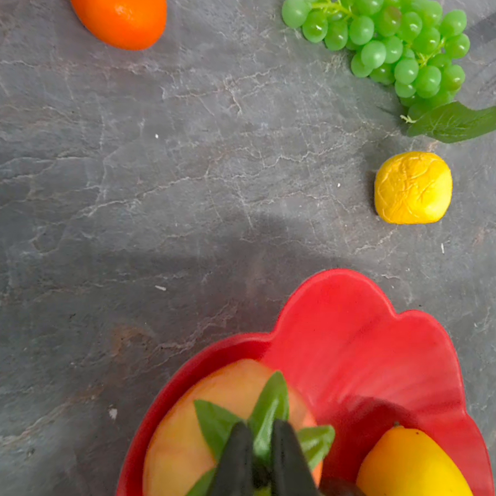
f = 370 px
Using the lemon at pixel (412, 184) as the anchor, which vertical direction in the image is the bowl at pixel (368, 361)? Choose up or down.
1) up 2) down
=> 2
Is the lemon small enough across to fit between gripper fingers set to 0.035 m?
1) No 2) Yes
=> 1
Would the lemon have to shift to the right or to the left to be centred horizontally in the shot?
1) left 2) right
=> 1
